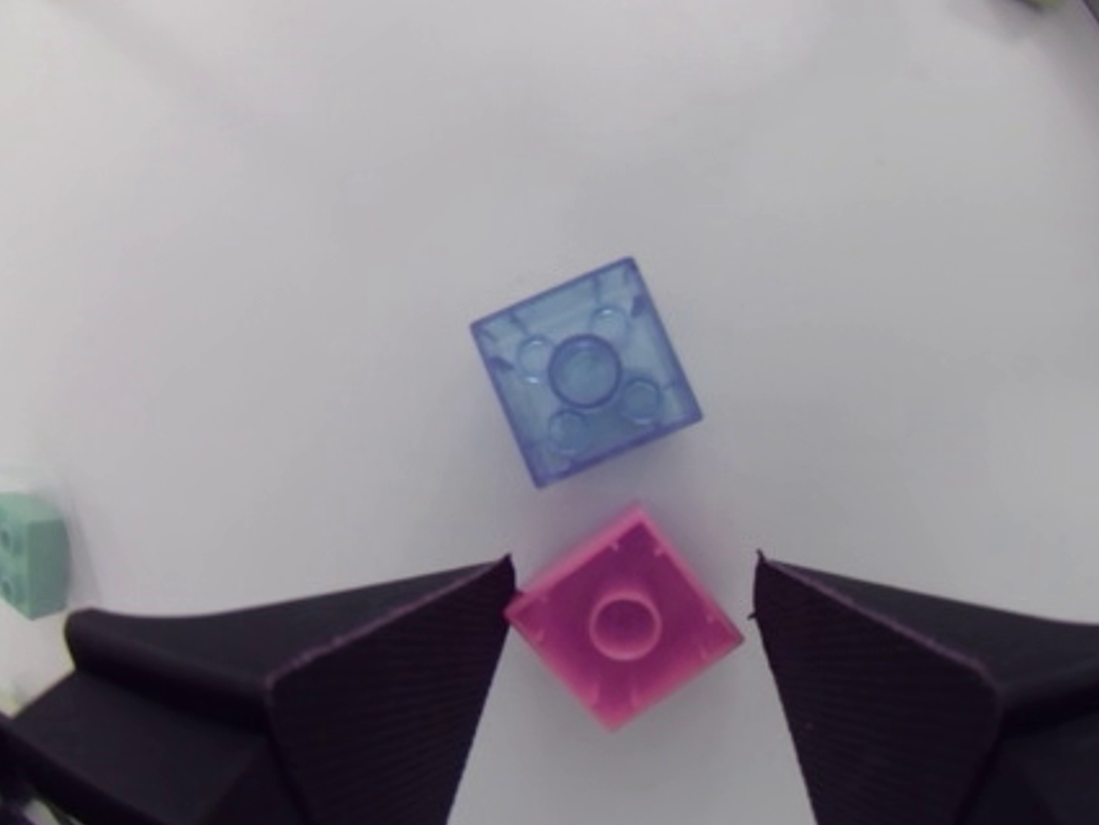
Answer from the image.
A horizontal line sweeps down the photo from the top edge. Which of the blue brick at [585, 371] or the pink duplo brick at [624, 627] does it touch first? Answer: the blue brick
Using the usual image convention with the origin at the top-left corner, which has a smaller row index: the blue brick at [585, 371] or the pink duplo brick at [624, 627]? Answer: the blue brick
